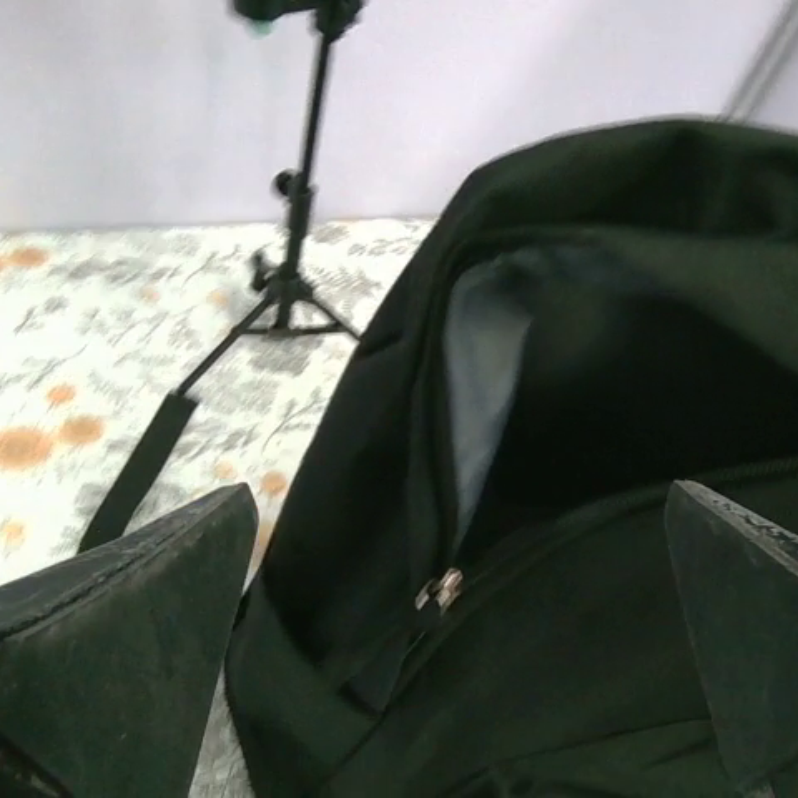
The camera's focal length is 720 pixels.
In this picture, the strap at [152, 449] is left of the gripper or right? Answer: left
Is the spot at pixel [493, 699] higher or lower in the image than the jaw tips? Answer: lower
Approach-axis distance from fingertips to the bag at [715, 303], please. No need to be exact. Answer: around 56 mm
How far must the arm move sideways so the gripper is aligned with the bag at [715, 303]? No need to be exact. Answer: 67 mm to the right
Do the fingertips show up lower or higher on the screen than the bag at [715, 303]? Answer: lower
